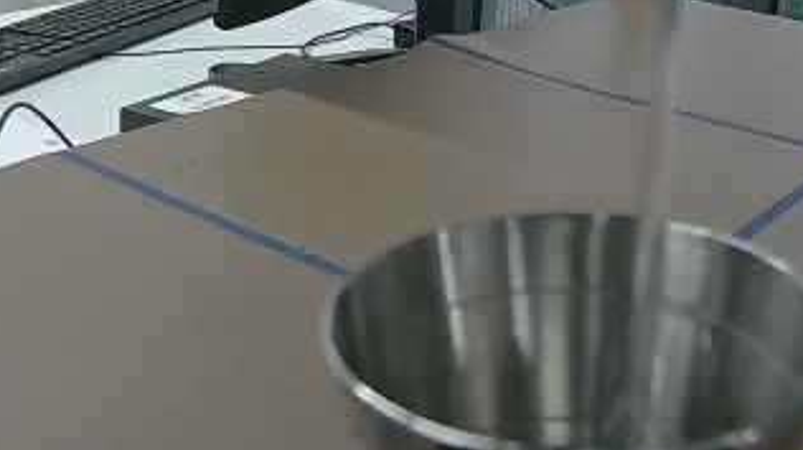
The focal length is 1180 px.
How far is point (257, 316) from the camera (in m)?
0.59
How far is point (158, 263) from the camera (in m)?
0.64
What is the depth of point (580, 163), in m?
0.83
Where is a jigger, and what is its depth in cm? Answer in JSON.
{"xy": [583, 425], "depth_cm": 13.9}
